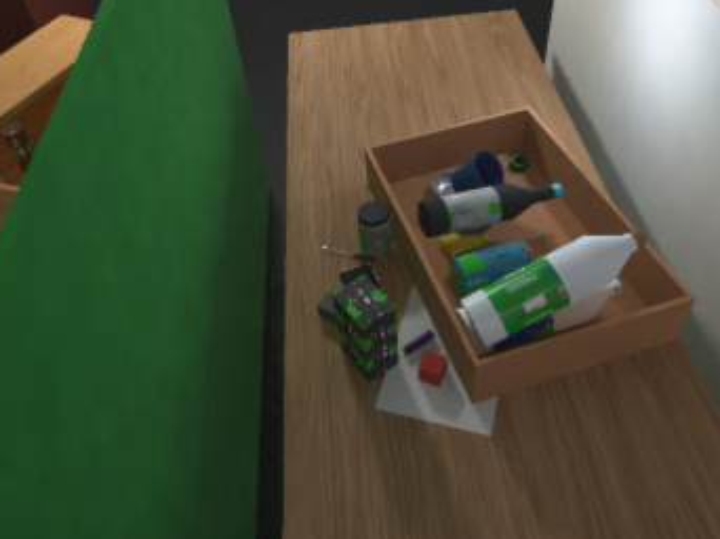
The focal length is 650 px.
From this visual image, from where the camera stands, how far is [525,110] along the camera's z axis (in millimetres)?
1479

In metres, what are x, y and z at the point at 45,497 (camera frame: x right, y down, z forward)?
(-0.310, 0.225, 0.652)

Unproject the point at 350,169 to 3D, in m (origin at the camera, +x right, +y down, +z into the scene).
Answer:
(-0.022, -0.245, 1.568)

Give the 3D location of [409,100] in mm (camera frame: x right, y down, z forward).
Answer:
(136, -461, 1739)

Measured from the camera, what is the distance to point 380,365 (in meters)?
1.161

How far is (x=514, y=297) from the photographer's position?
3.435 feet

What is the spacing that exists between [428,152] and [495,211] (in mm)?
274

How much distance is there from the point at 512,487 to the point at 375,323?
0.332m

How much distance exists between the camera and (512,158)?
4.966ft

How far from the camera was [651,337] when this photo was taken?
3.798ft

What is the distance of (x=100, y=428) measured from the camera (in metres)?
0.791

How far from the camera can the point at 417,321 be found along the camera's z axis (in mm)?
1260

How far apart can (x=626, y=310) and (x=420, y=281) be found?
0.392 meters

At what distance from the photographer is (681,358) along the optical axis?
3.825 feet

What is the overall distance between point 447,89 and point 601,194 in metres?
0.637

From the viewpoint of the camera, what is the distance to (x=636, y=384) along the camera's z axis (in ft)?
3.741
